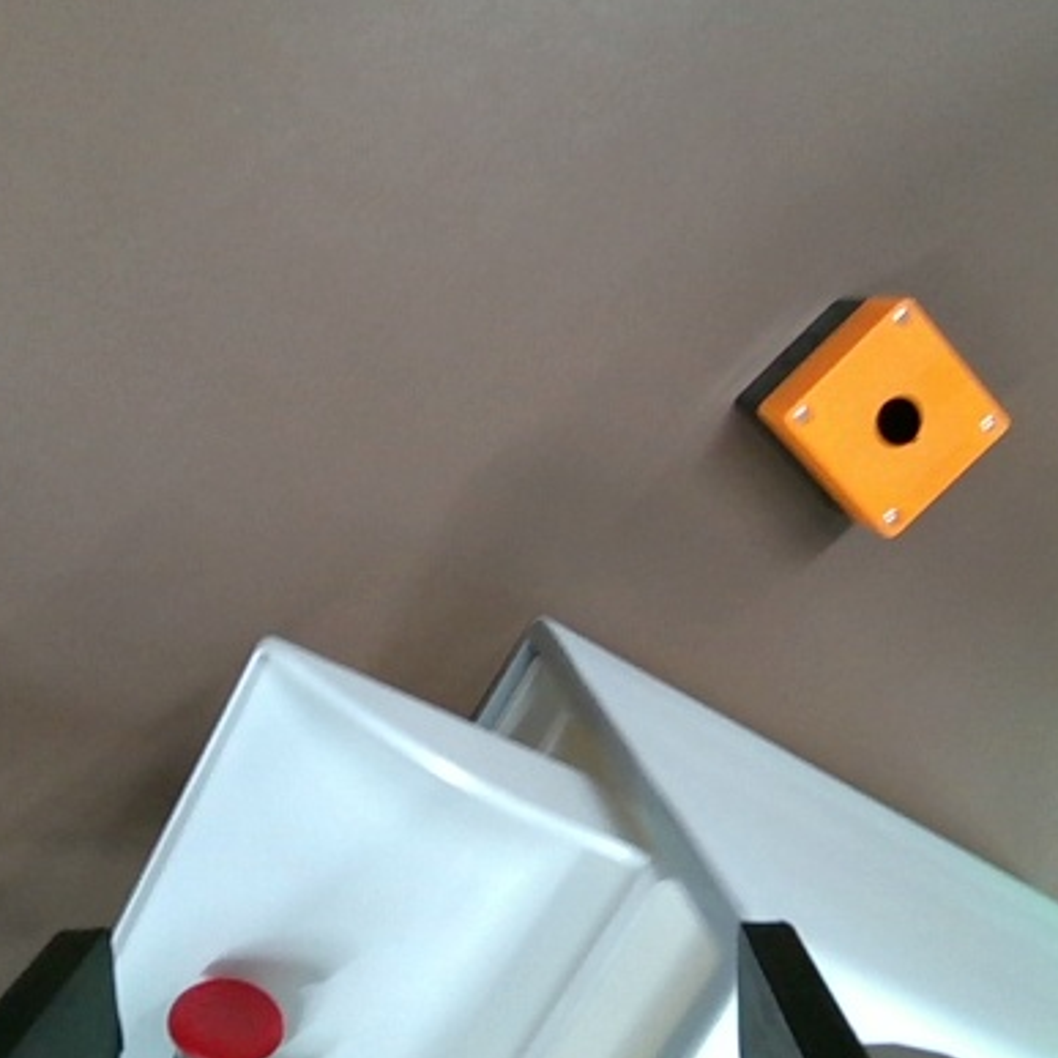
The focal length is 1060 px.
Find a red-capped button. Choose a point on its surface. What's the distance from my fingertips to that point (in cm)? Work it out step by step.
Where the fingertips would meet: pixel (425, 944), depth ≈ 16.4 cm
Red-capped button: pixel (225, 1021), depth ≈ 32.9 cm
Forward = object depth − fingertip depth = 32.9 − 16.4 = 16.5 cm
Right of the fingertips ≈ -7.4 cm
Down from the fingertips ≈ 8.5 cm
Straight-line distance = √(forward² + right² + down²) = √(16.5² + (-7.4)² + 8.5²) = 20.0 cm
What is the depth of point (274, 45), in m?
0.441
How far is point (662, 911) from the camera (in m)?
0.288
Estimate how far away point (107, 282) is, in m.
0.456
